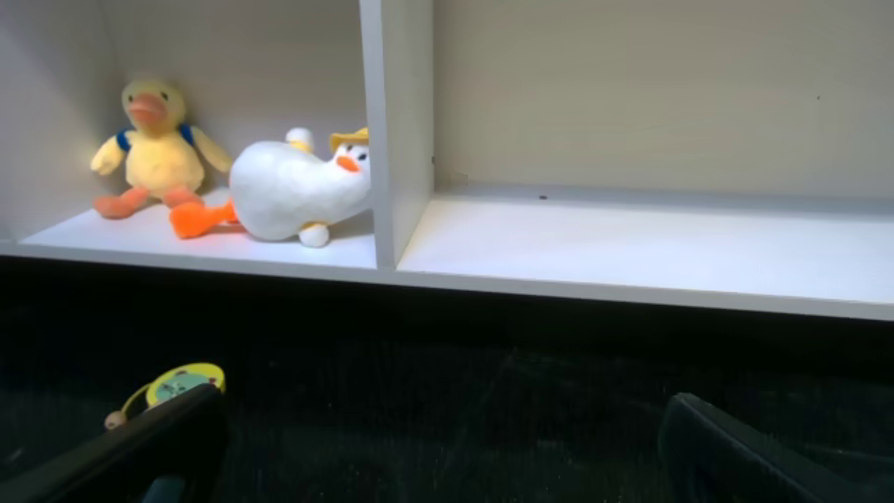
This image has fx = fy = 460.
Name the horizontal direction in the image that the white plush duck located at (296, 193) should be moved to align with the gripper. right
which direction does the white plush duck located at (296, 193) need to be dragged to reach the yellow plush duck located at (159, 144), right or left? left
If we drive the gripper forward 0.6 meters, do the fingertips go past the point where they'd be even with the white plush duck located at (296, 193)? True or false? true
